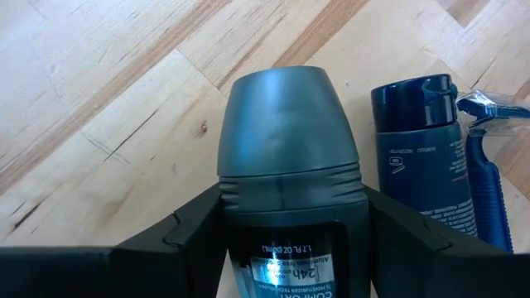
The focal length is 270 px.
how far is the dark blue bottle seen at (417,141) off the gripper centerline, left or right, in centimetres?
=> right by 4.2 centimetres
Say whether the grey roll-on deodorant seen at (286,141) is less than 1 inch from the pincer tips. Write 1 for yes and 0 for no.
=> 0
